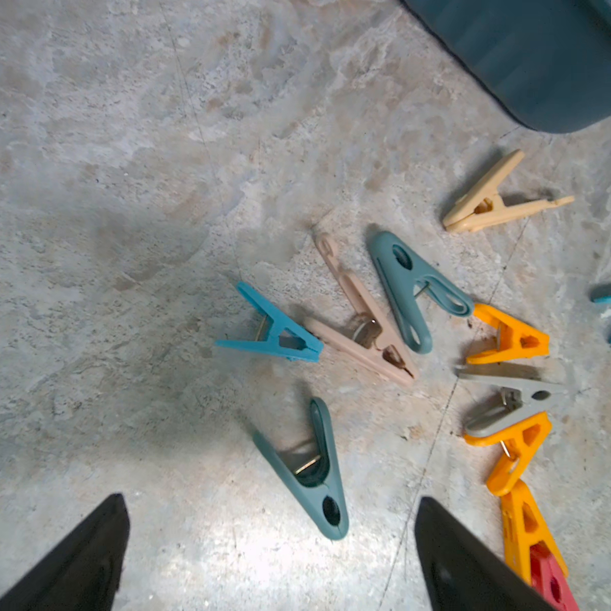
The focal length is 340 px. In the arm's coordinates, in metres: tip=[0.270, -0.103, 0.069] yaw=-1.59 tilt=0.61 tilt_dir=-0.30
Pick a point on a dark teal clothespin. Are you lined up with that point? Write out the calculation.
Dark teal clothespin: at (309, 471)
Where the gripper would land if lowered vertically: (246, 446)
Error right in the picture ≈ 0.029 m
Error up in the picture ≈ -0.011 m
Picture right, in the arm's axes = (cos(yaw), sin(yaw)) = (cos(-1.59), sin(-1.59)) = (-0.019, -1.000)
Picture up, in the arm's axes = (-sin(yaw), cos(yaw)) = (1.000, -0.019)
Move = error right × picture right + error up × picture up = 0.029 × (-0.019, -1.000) + (-0.011) × (1.000, -0.019) = (-0.012, -0.029) m
Goal = tip + move = (0.270, -0.103) + (-0.012, -0.029) = (0.258, -0.132) m
Length of the move = √((-0.012)² + (-0.029)²) = 0.031 m
Lined up (within 0.02 m)? 0.031 ≥ 0.02, so no
